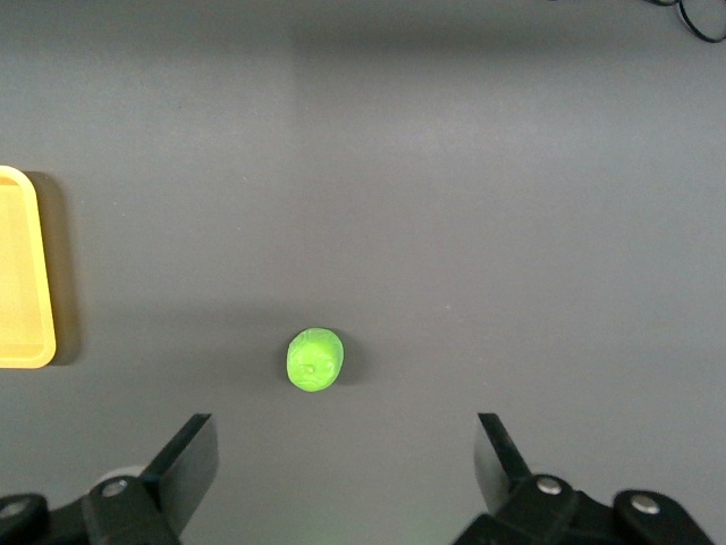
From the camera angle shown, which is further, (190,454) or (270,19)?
(270,19)

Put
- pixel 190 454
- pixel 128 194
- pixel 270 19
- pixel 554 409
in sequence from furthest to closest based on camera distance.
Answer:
pixel 554 409
pixel 128 194
pixel 270 19
pixel 190 454

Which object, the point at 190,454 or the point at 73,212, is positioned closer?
the point at 190,454

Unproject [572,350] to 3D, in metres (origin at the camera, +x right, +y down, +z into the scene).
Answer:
(0.281, 0.103, 0.594)

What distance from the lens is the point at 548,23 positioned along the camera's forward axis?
1.692 feet

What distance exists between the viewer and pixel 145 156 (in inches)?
21.84

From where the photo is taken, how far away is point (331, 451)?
631mm

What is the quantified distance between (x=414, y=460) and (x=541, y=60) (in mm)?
554

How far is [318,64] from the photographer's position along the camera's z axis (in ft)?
1.738

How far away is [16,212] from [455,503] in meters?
0.728

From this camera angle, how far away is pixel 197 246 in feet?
1.891

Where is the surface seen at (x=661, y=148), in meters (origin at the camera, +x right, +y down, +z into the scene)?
(0.368, -0.157, 0.541)

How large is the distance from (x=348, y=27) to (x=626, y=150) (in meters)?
0.373

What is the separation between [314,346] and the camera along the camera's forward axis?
54.2 cm

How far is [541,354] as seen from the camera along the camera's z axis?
1.956 feet

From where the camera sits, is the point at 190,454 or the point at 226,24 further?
the point at 226,24

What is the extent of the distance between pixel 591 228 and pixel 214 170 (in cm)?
48.8

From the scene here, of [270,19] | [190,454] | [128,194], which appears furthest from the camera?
[128,194]

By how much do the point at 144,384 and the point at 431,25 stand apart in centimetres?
60.5

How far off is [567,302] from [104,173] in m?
0.627

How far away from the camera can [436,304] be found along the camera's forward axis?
0.586 m

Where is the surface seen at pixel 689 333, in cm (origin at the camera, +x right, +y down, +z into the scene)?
(43.6, 8.0, 58.6)

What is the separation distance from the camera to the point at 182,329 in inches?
23.60
